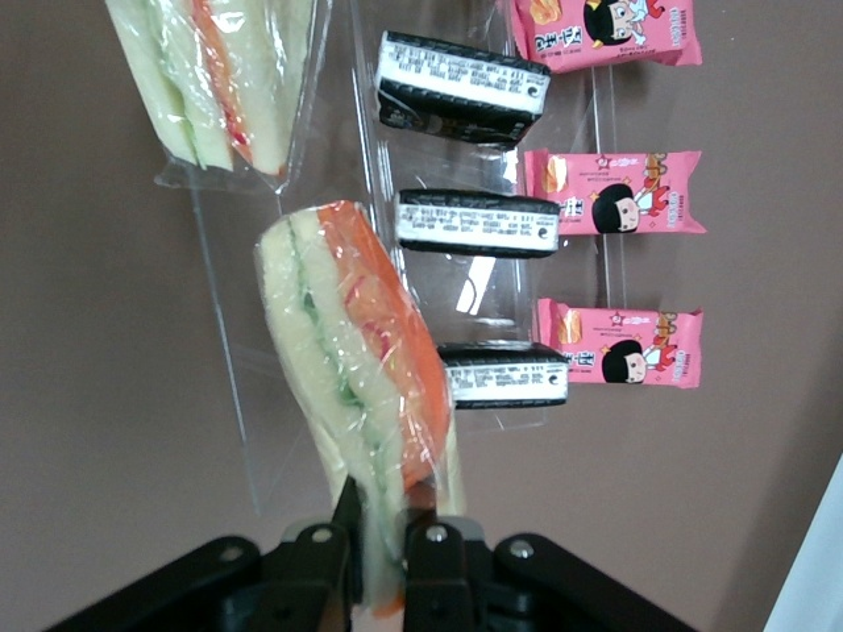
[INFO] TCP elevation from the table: 22.3 centimetres
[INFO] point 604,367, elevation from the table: 6.7 centimetres
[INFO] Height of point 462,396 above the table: 14.2 centimetres
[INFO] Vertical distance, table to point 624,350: 6.7 centimetres
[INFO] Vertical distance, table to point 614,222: 6.8 centimetres
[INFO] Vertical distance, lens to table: 36.8 centimetres
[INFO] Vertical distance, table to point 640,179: 6.9 centimetres
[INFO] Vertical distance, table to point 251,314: 0.0 centimetres
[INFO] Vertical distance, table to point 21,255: 0.0 centimetres
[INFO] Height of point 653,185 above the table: 6.9 centimetres
